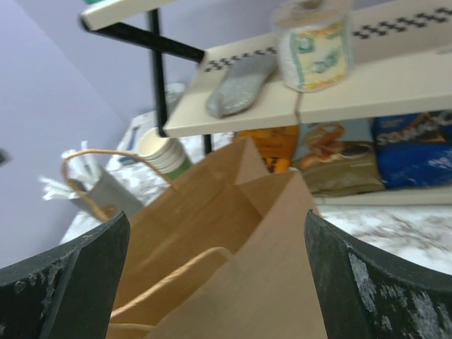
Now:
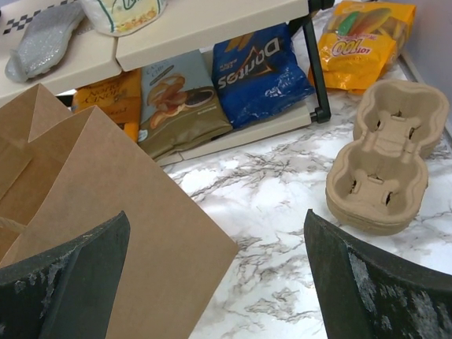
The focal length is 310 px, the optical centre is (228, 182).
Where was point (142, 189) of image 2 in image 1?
hidden
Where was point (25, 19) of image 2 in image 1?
[223, 61]
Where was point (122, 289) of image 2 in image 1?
[265, 317]
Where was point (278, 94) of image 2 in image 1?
[446, 166]
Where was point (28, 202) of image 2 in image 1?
[209, 220]
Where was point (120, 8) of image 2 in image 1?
[313, 71]
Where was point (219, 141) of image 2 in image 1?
[365, 196]
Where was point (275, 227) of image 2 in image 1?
hidden
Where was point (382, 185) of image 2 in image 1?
out of view
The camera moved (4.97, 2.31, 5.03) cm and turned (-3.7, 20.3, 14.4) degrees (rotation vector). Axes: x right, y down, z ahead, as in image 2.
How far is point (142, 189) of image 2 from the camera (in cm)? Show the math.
Same point in image 1: hidden, so can't triangulate
Depth by eye ≈ 26.0 cm
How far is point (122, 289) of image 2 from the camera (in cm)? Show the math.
Same point in image 1: (265, 317)
Lens distortion: small
Corrected for the turn = (265, 317) rotated by (3.7, -20.3, -14.4) degrees = (185, 295)
Disparity in x = 185 − 122 = 63 px
Pixels from centre = 185 − 228 = -43 px
Depth = (focal length × move right − pixels from centre × move ahead) ÷ disparity = (310 × 4.97 − (-43) × 5.03) ÷ 63 = (1540.7 − (-216.29)) ÷ 63 = 1756.99 ÷ 63 = 27.9 cm
